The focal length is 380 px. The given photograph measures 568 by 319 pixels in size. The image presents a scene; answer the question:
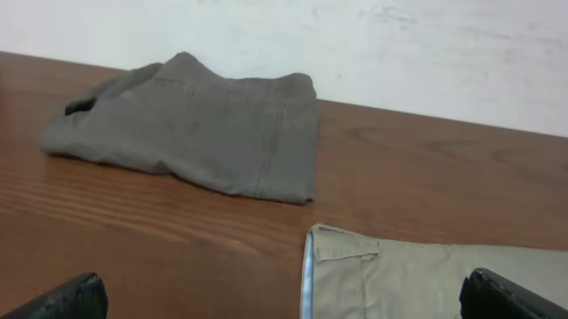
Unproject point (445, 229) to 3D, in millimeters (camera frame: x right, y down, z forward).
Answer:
(164, 71, 381)

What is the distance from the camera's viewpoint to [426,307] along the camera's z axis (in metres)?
0.296

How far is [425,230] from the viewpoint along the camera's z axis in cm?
37.6

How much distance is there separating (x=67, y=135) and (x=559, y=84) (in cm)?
66.5

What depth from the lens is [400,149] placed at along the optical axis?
0.507 metres

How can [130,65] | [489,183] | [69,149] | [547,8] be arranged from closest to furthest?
[69,149], [489,183], [547,8], [130,65]

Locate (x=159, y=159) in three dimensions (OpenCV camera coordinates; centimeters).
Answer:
(-12.5, 0.0, 38.0)

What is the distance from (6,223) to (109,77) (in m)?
0.331

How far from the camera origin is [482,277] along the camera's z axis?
0.088m

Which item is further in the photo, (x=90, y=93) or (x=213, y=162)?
(x=90, y=93)

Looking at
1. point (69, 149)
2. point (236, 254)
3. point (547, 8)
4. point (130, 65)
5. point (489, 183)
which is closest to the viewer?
point (236, 254)

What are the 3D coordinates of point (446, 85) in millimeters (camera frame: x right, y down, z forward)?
(251, -115, 578)

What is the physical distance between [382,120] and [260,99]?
0.647ft

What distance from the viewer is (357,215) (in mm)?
383

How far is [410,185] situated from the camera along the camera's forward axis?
44.0 cm

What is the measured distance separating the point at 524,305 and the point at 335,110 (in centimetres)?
52.5

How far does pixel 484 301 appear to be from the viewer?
0.086 m

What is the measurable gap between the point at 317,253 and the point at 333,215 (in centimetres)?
6.2

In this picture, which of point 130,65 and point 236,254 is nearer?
point 236,254

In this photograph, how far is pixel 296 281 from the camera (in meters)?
0.305

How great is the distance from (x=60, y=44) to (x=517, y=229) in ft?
2.290

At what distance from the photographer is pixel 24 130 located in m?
0.441
